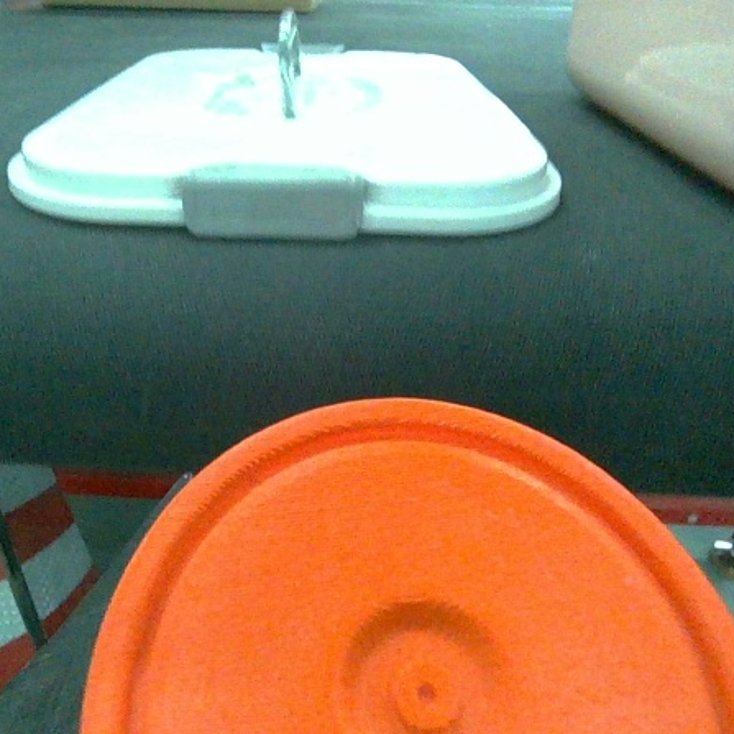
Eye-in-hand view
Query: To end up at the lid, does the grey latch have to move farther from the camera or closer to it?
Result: closer
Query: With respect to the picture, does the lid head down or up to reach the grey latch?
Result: up
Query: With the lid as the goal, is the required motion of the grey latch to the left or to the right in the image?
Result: right
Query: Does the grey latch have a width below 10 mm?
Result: no
